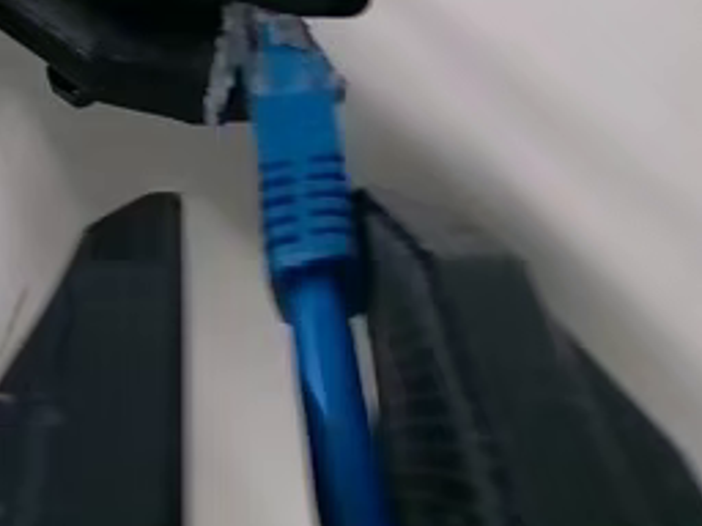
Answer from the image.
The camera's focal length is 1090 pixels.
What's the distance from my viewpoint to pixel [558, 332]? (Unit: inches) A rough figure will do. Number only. 3
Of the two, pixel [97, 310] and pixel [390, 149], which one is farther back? pixel [390, 149]
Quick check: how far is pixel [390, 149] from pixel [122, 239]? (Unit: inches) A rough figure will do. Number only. 5
